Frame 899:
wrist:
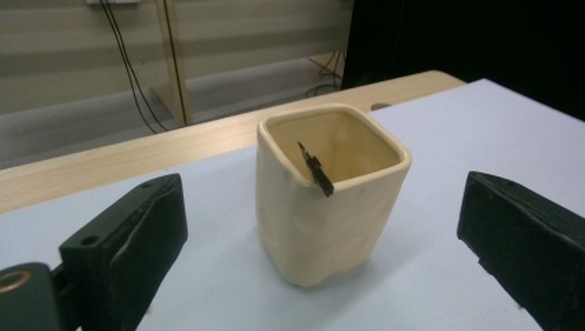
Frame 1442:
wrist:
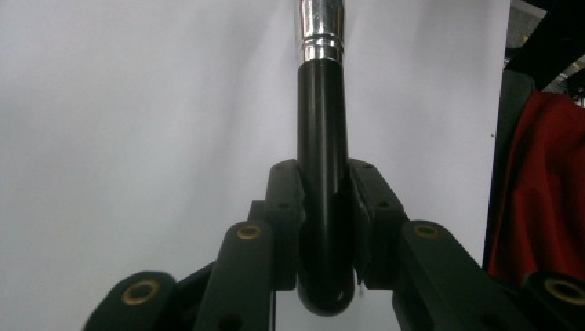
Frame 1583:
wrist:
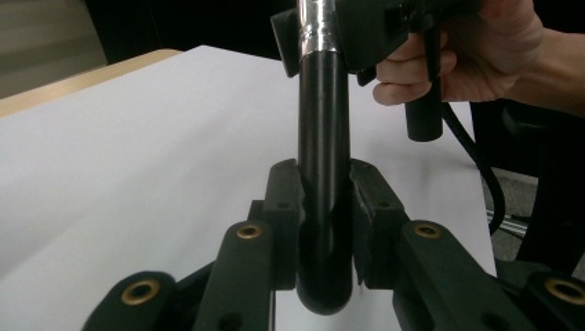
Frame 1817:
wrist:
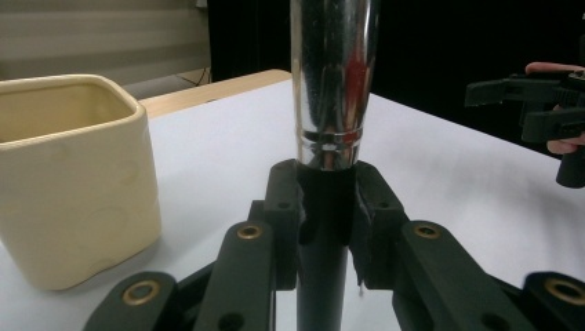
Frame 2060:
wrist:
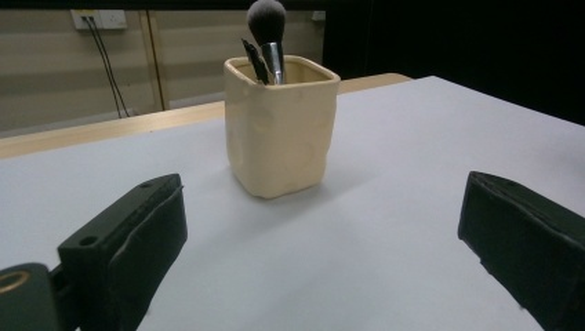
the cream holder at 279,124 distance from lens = 9.0 inches
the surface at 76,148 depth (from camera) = 12.6 inches
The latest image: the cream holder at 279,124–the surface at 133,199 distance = 6.4 inches
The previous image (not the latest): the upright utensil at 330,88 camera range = 2.5 inches
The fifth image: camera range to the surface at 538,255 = 2.7 inches
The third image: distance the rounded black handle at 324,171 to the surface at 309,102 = 0.9 inches
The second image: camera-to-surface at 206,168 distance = 5.9 inches
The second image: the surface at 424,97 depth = 7.6 inches
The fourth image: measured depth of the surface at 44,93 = 7.5 inches
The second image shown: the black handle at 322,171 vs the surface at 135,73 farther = The surface at 135,73
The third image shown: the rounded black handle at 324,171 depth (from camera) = 3.7 inches
